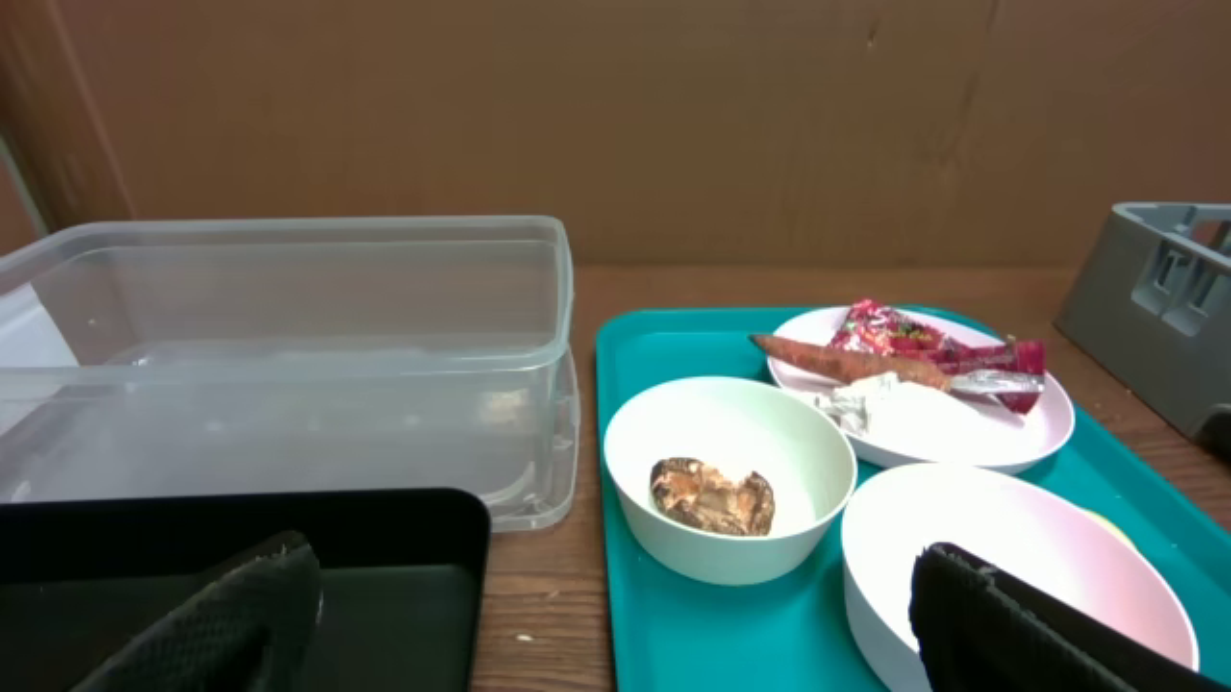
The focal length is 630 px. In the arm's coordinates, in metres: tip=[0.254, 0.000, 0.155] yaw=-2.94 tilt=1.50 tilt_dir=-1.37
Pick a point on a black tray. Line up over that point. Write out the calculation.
Black tray: pixel (104, 558)
Going straight down, the gripper lands: below the image
Offset right in the image ≈ -0.228 m
Offset up in the image ≈ 0.129 m
Image right, in the arm's axes = (cos(yaw), sin(yaw)) = (cos(-2.94), sin(-2.94)) = (-0.980, -0.200)
Image up, in the arm's axes = (-sin(yaw), cos(yaw)) = (0.200, -0.980)
Move = offset right × image right + offset up × image up = -0.228 × (-0.980, -0.200) + 0.129 × (0.200, -0.980) = (0.249, -0.081) m
New position = tip + move = (0.254, 0.000) + (0.249, -0.081) = (0.503, -0.081) m
Distance to move = √(0.249² + (-0.081)²) = 0.262 m
Lined up before the move (within 0.02 m)? 0.262 ≥ 0.02, so no
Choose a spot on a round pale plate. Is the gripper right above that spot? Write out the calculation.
Round pale plate: pixel (1010, 441)
Going straight down, the gripper lands: below the image
Offset right in the image ≈ 0.239 m
Offset up in the image ≈ 0.225 m
Image right, in the arm's axes = (cos(yaw), sin(yaw)) = (cos(-2.94), sin(-2.94)) = (-0.980, -0.200)
Image up, in the arm's axes = (-sin(yaw), cos(yaw)) = (0.200, -0.980)
Move = offset right × image right + offset up × image up = 0.239 × (-0.980, -0.200) + 0.225 × (0.200, -0.980) = (-0.189, -0.268) m
New position = tip + move = (0.254, 0.000) + (-0.189, -0.268) = (0.065, -0.268) m
Distance to move = √((-0.189)² + (-0.268)²) = 0.328 m
Lined up (within 0.02 m)? 0.328 ≥ 0.02, so no
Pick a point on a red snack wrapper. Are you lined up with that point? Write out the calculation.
Red snack wrapper: pixel (881, 333)
Going straight down, the gripper lands: below the image
Offset right in the image ≈ 0.192 m
Offset up in the image ≈ 0.321 m
Image right, in the arm's axes = (cos(yaw), sin(yaw)) = (cos(-2.94), sin(-2.94)) = (-0.980, -0.200)
Image up, in the arm's axes = (-sin(yaw), cos(yaw)) = (0.200, -0.980)
Move = offset right × image right + offset up × image up = 0.192 × (-0.980, -0.200) + 0.321 × (0.200, -0.980) = (-0.124, -0.353) m
New position = tip + move = (0.254, 0.000) + (-0.124, -0.353) = (0.130, -0.353) m
Distance to move = √((-0.124)² + (-0.353)²) = 0.374 m
Lined up (within 0.02 m)? 0.374 ≥ 0.02, so no
